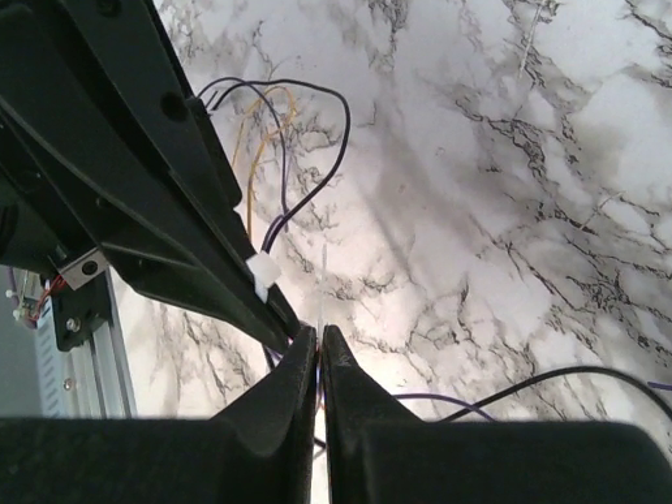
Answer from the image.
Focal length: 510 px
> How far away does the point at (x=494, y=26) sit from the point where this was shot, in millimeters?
About 276 millimeters
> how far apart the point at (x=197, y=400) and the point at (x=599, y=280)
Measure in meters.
About 0.248 meters
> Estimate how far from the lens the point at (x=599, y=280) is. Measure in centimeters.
About 21.3 centimeters
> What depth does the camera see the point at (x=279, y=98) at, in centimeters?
About 36.2 centimeters
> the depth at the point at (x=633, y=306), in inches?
About 8.0 inches
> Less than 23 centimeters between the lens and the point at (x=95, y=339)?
No
